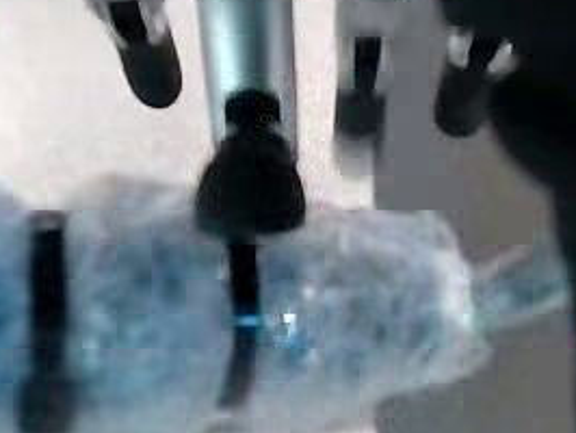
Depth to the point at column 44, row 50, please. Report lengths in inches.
I'd say 16.4 in.

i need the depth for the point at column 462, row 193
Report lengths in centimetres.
Around 50.9 cm.

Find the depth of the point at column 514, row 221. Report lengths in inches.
The depth is 20.7 in.

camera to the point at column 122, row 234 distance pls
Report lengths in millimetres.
That's 169 mm.

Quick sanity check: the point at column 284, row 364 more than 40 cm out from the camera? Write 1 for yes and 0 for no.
0

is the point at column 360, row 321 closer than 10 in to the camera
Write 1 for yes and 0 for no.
1

